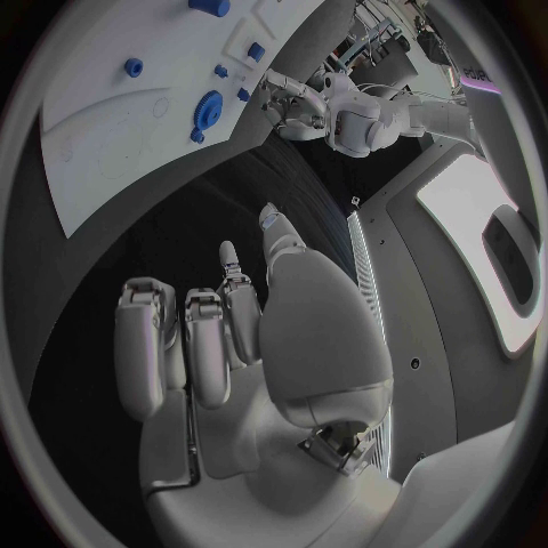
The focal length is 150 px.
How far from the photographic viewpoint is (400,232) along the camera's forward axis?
5.331ft

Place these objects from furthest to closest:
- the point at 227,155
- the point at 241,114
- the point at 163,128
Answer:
the point at 227,155, the point at 241,114, the point at 163,128

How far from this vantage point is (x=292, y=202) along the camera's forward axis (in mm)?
1615

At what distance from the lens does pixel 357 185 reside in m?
2.599

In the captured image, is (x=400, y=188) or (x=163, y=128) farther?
(x=400, y=188)

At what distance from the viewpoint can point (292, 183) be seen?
1817mm

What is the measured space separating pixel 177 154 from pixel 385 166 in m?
3.470

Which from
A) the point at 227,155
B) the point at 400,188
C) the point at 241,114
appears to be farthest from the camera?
the point at 400,188

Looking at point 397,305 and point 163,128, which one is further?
point 397,305

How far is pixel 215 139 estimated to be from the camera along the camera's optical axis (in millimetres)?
294

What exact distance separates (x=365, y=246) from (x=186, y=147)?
259.6 cm

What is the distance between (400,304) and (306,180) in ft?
6.147

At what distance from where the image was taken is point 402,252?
58.51 inches

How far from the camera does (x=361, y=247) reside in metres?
2.264

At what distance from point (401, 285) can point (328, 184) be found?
2120 mm

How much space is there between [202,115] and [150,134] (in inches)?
3.66

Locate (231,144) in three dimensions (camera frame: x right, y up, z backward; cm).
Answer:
(-11.9, 32.4, -40.8)

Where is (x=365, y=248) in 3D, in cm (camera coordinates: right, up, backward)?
(153.6, 32.9, -216.1)

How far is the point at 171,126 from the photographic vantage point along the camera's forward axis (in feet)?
0.507

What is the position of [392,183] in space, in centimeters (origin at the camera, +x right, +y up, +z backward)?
(235.8, 140.0, -220.7)

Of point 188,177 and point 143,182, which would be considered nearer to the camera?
point 143,182

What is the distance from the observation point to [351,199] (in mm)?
2791

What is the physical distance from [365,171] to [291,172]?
5.598 ft
